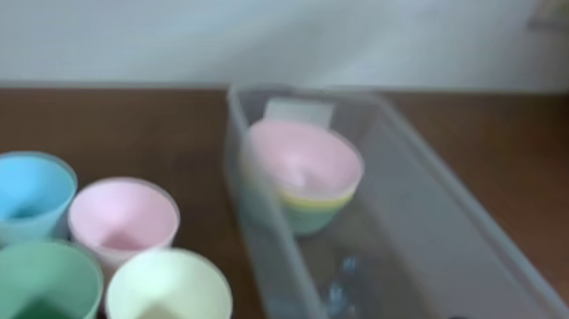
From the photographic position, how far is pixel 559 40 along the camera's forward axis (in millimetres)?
901

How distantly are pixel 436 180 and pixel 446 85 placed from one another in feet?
1.457

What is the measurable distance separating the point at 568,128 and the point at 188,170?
0.703 meters

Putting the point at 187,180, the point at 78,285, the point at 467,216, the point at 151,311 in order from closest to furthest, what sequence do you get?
the point at 78,285 < the point at 151,311 < the point at 467,216 < the point at 187,180

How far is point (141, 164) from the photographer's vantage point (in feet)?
1.629

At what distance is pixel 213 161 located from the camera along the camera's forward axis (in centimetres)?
53.6

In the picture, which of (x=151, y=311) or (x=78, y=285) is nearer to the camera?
(x=78, y=285)

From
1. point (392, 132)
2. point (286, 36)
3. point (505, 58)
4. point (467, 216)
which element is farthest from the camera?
point (505, 58)

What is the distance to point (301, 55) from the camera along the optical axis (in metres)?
0.709

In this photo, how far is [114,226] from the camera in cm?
35.0

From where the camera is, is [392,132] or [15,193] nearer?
[15,193]

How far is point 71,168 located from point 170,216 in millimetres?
185

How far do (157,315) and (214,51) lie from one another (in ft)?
1.362

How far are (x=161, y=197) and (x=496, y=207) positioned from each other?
0.446m

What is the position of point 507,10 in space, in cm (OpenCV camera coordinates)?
(35.2, -23.7, 81.0)

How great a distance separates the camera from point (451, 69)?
0.845 metres

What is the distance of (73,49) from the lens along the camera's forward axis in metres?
0.569

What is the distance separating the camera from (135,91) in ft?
2.017

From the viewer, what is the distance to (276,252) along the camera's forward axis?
1.148ft

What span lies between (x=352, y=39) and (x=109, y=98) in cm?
36.8

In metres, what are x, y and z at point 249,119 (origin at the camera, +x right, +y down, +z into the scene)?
(-0.039, -0.041, 0.497)

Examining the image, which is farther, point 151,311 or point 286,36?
point 286,36

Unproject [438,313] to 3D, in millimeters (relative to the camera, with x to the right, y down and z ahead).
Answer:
(138, 141, 440)
